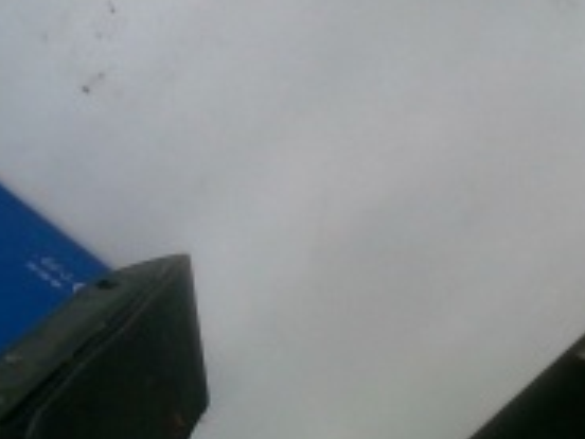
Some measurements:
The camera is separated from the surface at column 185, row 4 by 278 mm.
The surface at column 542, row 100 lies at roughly 276 mm from the camera.
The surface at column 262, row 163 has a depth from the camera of 292 mm.
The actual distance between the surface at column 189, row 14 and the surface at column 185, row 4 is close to 4 mm.
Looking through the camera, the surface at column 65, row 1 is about 281 mm away.
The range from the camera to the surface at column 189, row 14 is 278 mm.
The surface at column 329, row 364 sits 315 mm from the camera.
